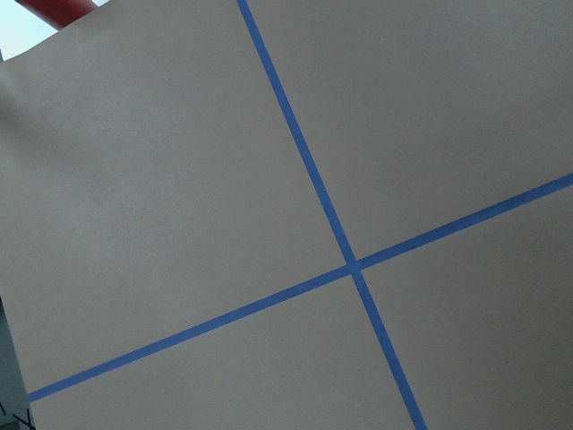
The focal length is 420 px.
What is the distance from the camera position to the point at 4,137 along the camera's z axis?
0.507m

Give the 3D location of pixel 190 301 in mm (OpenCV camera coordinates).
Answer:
(-100, 87, 432)

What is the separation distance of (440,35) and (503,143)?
0.121 meters

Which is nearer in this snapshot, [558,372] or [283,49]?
[558,372]

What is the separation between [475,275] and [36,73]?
54.3 cm

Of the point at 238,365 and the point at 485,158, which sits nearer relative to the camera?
the point at 485,158

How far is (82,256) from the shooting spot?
0.465 m

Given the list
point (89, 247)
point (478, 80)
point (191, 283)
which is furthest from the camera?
point (89, 247)

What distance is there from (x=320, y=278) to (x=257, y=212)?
0.091 metres

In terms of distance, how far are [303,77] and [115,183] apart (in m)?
0.237

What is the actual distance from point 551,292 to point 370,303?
0.155 m

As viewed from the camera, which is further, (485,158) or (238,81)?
(238,81)

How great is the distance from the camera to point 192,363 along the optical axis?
1.395 feet

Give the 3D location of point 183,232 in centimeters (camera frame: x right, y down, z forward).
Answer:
(-11.0, 1.6, 44.1)

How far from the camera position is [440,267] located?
1.248ft

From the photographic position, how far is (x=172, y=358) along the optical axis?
43.0 centimetres

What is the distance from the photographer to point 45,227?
1.576 ft

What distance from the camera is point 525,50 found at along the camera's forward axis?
38.1cm

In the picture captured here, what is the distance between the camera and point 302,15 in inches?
17.12

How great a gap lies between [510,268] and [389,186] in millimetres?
128

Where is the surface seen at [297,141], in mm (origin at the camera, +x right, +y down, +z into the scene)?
(11, -77, 423)

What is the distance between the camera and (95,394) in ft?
1.464

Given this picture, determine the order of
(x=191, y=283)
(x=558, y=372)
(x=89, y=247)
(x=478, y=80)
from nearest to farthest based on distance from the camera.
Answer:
(x=558, y=372) → (x=478, y=80) → (x=191, y=283) → (x=89, y=247)
